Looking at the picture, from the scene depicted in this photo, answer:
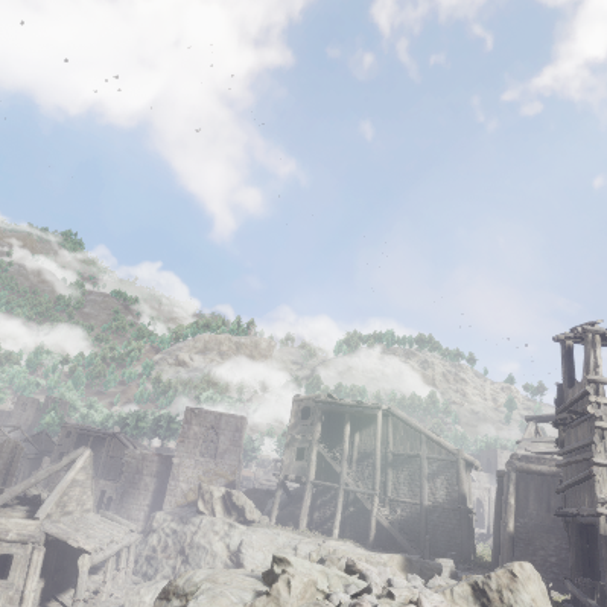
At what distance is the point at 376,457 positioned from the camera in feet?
112

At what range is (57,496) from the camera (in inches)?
882

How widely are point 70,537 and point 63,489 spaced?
2709 millimetres

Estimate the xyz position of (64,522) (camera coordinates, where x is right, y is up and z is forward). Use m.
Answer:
(-11.05, -9.94, 23.06)

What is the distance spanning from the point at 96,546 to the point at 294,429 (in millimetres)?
17270

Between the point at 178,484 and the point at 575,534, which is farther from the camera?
the point at 178,484

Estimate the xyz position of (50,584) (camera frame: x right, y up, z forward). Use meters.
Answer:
(-11.39, -12.46, 22.77)

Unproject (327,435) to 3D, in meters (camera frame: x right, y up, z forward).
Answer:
(1.66, -9.74, 38.02)

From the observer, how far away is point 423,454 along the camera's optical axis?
115ft

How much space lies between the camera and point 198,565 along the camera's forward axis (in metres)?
29.6

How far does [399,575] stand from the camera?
14.8 meters

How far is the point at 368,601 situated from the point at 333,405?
25.7 meters

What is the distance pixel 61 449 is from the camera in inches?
2699

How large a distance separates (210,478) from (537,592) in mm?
36991

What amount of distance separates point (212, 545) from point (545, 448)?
19.3m

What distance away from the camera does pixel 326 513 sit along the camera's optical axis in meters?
36.1

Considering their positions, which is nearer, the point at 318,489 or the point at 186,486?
the point at 318,489

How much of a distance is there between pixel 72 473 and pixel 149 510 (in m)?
25.2

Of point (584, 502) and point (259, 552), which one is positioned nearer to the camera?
point (584, 502)

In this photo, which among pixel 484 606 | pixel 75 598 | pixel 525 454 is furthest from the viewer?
pixel 525 454

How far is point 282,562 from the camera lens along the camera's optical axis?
12558 millimetres

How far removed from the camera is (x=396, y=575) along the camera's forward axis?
14149mm

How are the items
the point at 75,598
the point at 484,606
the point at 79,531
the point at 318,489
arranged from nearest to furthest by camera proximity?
the point at 484,606 → the point at 75,598 → the point at 79,531 → the point at 318,489
